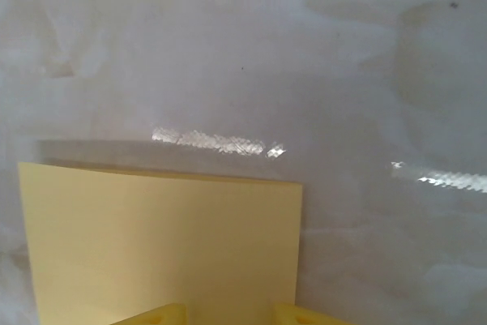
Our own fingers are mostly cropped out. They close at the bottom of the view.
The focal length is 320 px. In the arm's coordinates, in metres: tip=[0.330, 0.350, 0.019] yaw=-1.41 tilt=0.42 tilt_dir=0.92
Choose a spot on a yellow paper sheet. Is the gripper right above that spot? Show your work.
Yellow paper sheet: pixel (124, 243)
Spot straight below the gripper: (235, 309)
Offset right in the image ≈ -0.038 m
Offset up in the image ≈ 0.018 m
Image right, in the arm's axes = (cos(yaw), sin(yaw)) = (cos(-1.41), sin(-1.41)) = (0.160, -0.987)
Image up, in the arm's axes = (-sin(yaw), cos(yaw)) = (0.987, 0.160)
Move = offset right × image right + offset up × image up = -0.038 × (0.160, -0.987) + 0.018 × (0.987, 0.160) = (0.012, 0.040) m
New position = tip + move = (0.330, 0.350) + (0.012, 0.040) = (0.342, 0.390) m
Distance to move = √(0.012² + 0.040²) = 0.042 m
Lined up (within 0.02 m)? 0.042 ≥ 0.02, so no
